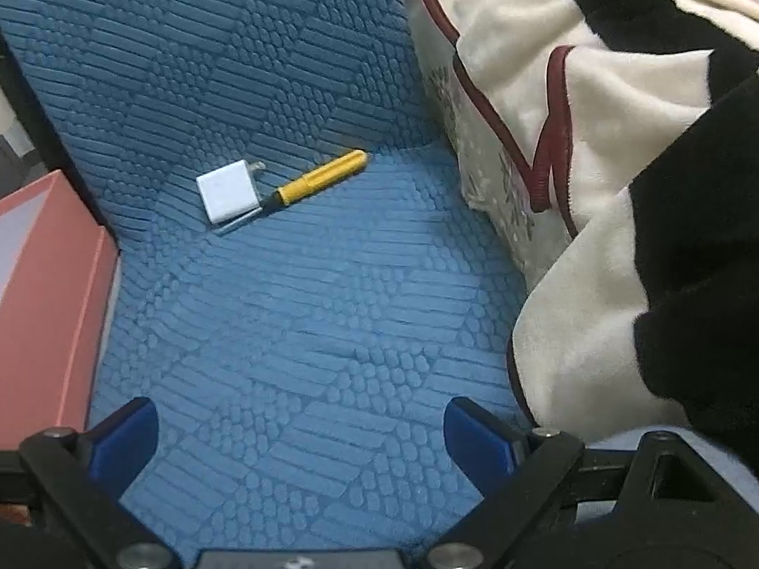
Point to the box. column 37, row 324
Can you see the adapter? Write 1 for yes and 0 for no. 1
Give a pixel on the screwdriver, and its distance along the optical axis in metres. column 319, row 179, 0.488 m
